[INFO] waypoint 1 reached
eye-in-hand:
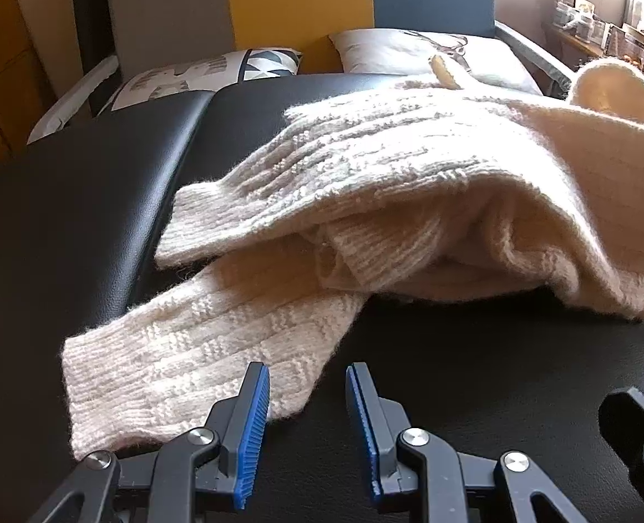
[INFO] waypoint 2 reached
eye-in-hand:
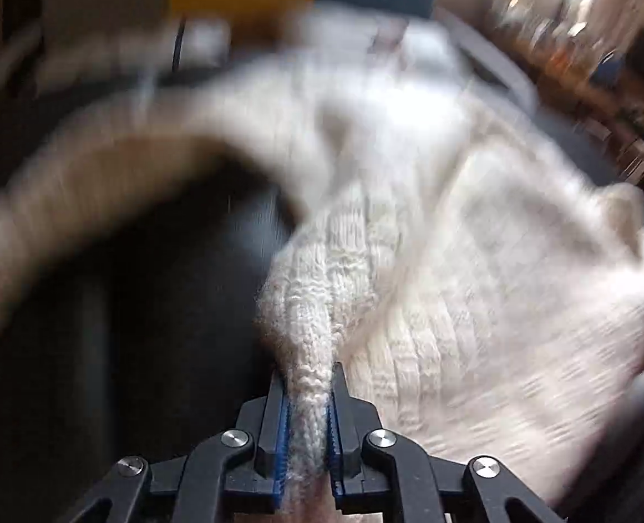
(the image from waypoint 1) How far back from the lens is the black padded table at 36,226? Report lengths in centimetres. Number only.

28.8

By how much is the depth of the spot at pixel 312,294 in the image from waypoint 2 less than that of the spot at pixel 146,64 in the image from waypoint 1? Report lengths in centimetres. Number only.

70.3

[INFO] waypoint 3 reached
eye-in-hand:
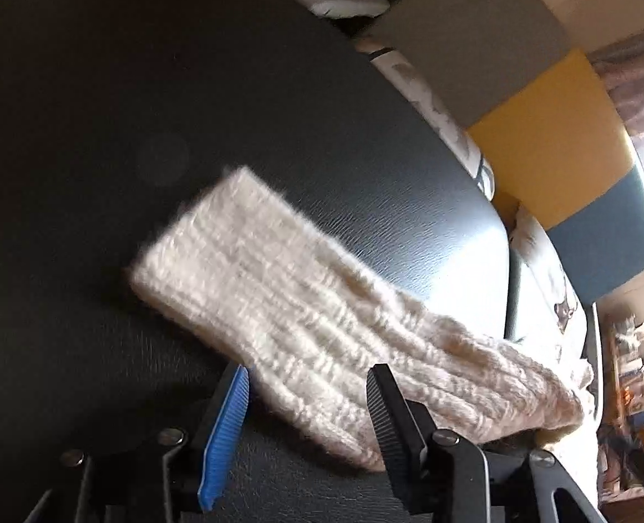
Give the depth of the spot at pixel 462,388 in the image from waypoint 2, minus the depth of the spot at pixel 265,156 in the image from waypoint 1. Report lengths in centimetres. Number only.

-9.9

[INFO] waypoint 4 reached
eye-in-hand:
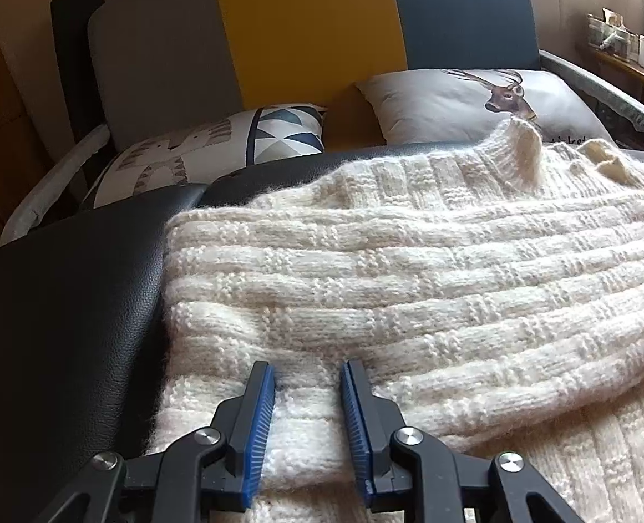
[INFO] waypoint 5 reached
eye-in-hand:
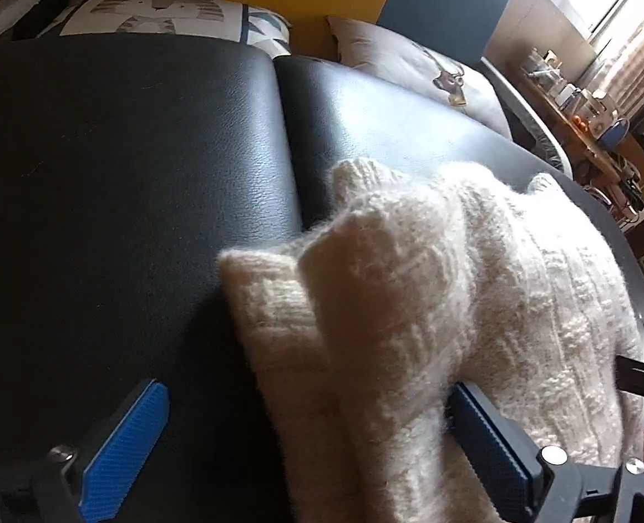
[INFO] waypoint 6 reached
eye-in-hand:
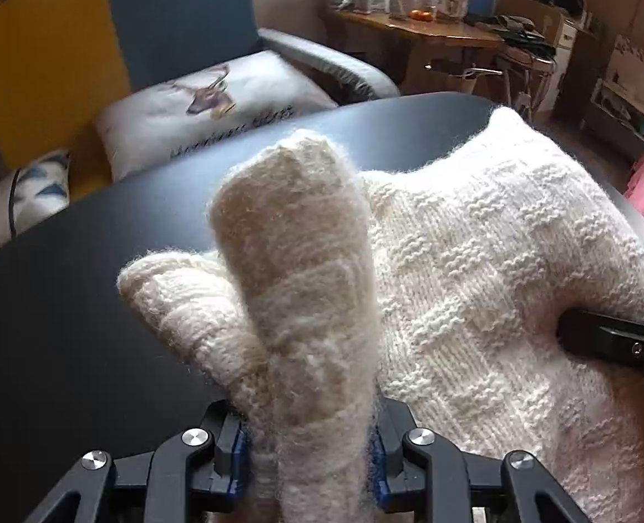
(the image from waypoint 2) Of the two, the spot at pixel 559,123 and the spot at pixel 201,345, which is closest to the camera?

spot at pixel 201,345

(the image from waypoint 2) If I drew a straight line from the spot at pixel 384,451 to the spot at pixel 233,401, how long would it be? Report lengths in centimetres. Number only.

11.7

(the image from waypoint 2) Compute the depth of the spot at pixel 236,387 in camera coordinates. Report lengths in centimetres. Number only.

17.0

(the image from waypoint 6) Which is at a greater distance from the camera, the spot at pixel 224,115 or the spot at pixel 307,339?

spot at pixel 224,115

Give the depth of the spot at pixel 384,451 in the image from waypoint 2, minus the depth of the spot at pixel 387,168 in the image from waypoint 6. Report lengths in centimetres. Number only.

-29.2

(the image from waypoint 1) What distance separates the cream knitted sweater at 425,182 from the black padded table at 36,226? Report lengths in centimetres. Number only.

38.8

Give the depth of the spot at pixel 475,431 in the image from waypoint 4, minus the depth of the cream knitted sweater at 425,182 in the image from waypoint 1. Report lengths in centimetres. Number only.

-5.6

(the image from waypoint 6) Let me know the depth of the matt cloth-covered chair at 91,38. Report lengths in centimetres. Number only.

55.5

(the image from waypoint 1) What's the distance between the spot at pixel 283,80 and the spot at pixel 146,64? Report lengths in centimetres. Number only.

72.0

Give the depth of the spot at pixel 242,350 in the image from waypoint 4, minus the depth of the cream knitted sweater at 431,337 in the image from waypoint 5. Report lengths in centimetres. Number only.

3.6

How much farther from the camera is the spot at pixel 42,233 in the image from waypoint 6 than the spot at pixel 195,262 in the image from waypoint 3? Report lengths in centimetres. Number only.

16.4

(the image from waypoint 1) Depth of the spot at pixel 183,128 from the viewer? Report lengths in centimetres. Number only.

36.6

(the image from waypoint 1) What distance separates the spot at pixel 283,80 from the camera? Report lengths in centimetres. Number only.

42.2

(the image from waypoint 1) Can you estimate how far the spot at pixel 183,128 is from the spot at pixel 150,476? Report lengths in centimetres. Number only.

38.8

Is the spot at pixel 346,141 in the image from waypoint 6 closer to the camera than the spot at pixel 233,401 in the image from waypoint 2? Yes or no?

no

